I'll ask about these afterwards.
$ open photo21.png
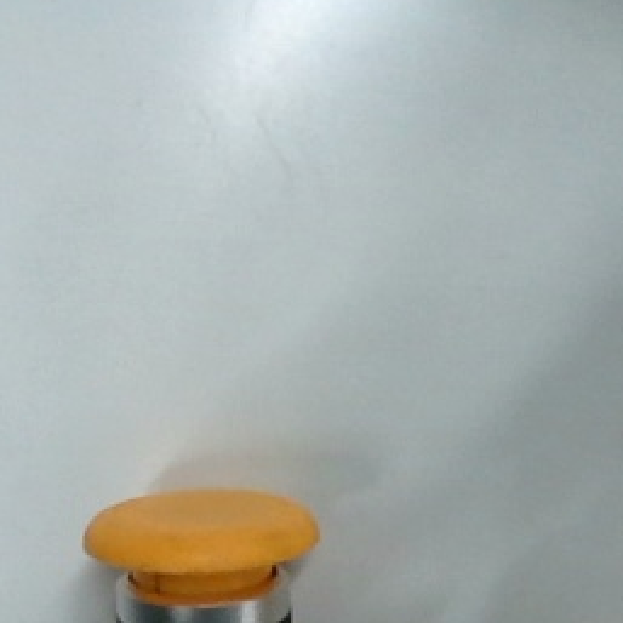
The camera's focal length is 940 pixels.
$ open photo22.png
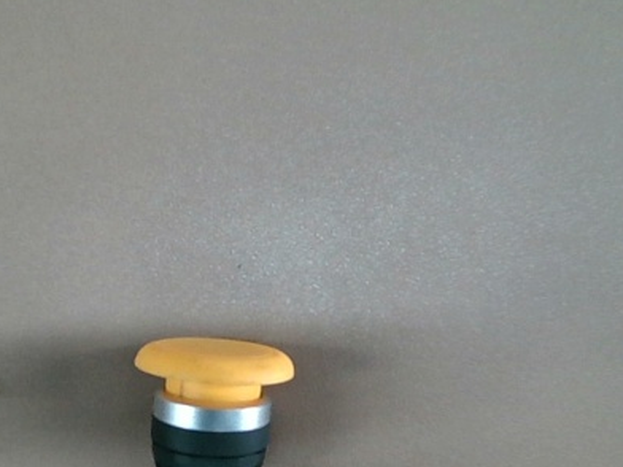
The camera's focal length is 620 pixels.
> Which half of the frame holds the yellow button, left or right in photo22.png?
Left.
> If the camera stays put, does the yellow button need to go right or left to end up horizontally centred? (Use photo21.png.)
Right.
